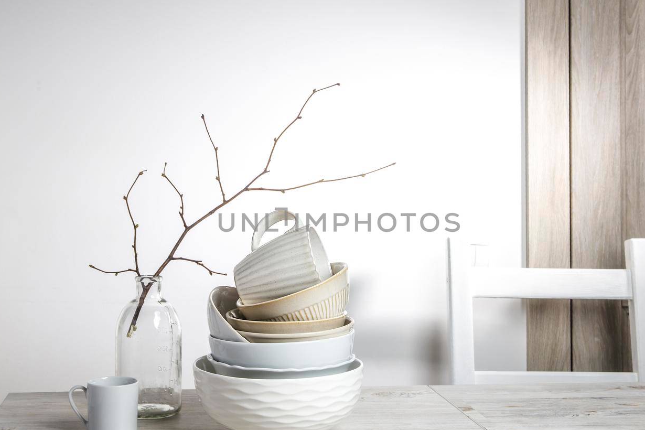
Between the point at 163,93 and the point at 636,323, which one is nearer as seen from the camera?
the point at 636,323

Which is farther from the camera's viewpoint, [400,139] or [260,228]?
[400,139]

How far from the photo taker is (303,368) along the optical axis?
0.73 m

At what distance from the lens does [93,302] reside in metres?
1.59

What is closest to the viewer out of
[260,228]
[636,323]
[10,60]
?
[260,228]

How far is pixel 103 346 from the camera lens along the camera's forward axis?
1.60 metres

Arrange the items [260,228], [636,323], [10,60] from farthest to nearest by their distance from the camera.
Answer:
[10,60] → [636,323] → [260,228]

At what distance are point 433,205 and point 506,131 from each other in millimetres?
305

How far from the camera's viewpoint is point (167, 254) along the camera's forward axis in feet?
5.30

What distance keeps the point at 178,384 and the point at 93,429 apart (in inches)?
6.0

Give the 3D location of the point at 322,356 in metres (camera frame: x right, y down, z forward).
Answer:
(0.00, 0.18, 0.74)

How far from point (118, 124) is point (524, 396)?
1.22 m

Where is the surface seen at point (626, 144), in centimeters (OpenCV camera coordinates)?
(90, -21, 171)

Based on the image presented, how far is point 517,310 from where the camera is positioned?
1693mm

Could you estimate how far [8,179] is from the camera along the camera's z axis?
157 cm

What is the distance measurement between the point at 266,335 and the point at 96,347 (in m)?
1.03

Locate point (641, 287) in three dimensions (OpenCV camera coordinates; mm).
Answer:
(744, 168, 1344)

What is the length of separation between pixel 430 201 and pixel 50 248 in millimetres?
1054

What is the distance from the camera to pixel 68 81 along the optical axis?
159 cm

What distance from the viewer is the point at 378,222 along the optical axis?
5.47ft

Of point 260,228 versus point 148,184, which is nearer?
point 260,228

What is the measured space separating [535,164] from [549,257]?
27cm

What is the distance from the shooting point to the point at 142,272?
160cm
